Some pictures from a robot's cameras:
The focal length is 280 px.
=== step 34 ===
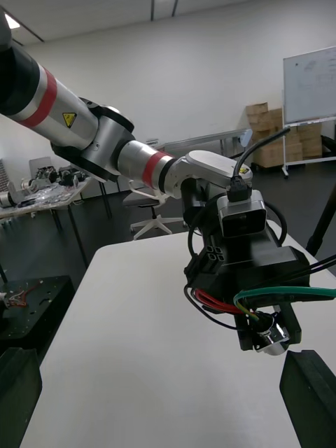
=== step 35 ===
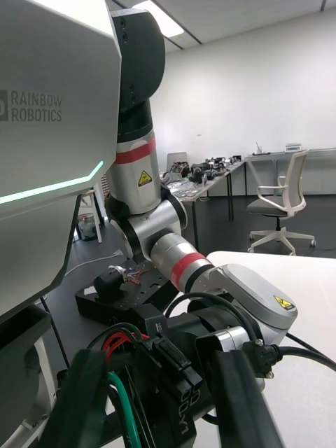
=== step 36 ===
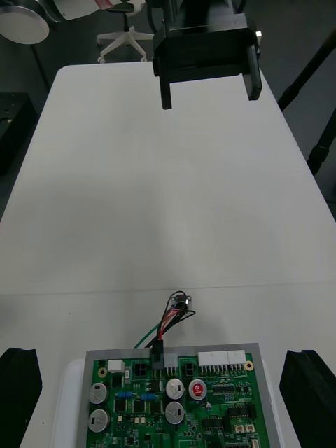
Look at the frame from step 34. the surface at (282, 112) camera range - 3.9 metres
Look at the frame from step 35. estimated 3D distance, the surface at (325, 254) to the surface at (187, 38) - 3.8 metres
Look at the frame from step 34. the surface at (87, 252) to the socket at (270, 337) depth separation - 2.7 metres
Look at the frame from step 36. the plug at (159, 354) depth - 0.3 metres
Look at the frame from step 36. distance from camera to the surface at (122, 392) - 0.3 metres
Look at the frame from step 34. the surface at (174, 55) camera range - 4.2 metres
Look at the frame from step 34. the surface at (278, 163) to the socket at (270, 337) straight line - 4.6 metres
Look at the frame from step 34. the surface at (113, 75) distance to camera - 4.3 metres
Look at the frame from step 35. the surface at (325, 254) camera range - 2.6 metres
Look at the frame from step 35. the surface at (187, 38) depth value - 4.2 metres
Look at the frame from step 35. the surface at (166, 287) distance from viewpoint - 2.0 metres
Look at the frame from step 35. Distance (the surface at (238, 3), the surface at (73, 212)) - 4.3 metres
